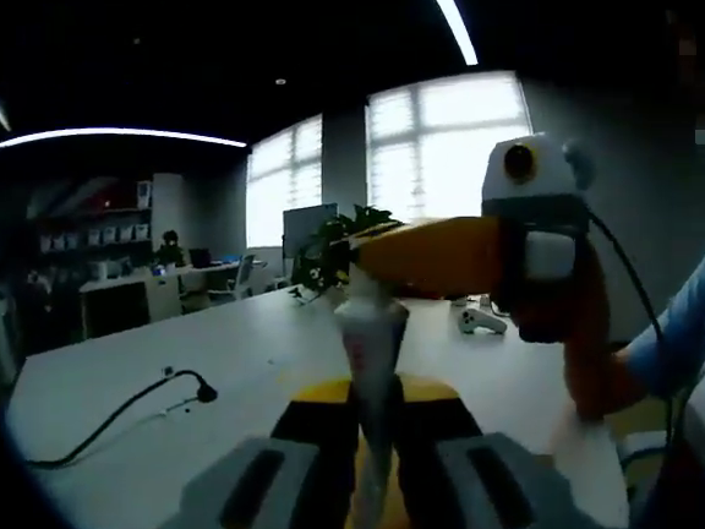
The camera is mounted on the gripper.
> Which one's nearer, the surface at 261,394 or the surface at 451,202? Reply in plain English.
Looks like the surface at 261,394.
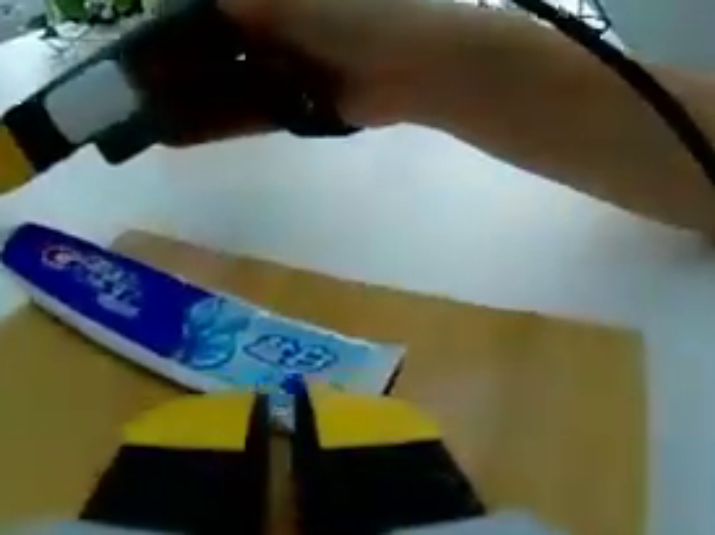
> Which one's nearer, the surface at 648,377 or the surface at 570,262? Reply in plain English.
Looks like the surface at 648,377.
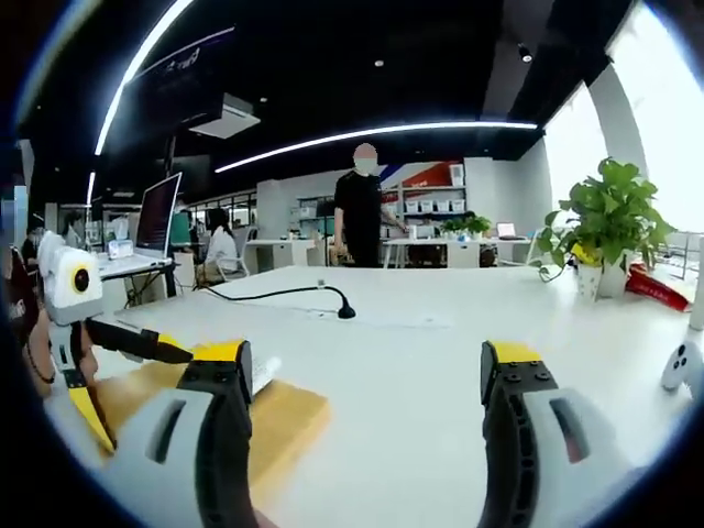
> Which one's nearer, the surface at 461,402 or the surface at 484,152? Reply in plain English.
Looks like the surface at 461,402.
